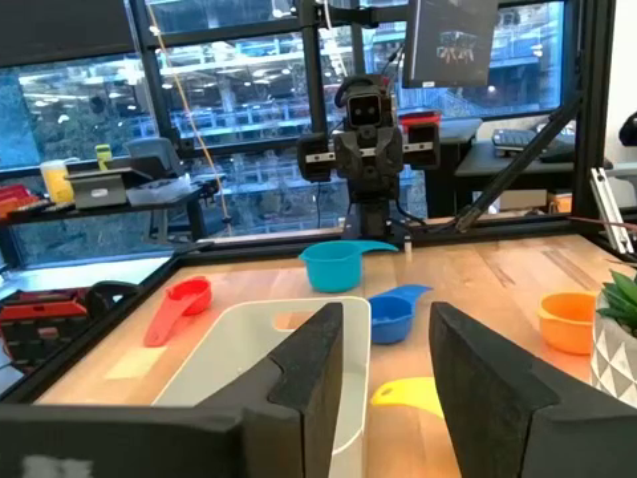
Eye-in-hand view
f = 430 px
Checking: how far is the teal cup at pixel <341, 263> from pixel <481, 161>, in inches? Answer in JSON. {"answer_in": 30.2}
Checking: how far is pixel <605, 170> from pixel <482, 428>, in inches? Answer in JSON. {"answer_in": 31.1}
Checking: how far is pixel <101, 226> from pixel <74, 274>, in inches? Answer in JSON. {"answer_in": 16.5}
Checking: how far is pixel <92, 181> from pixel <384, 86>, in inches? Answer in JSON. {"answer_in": 72.1}
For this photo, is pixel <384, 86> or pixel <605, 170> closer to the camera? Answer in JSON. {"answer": "pixel <384, 86>"}
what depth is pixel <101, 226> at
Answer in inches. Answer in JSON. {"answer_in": 138.2}
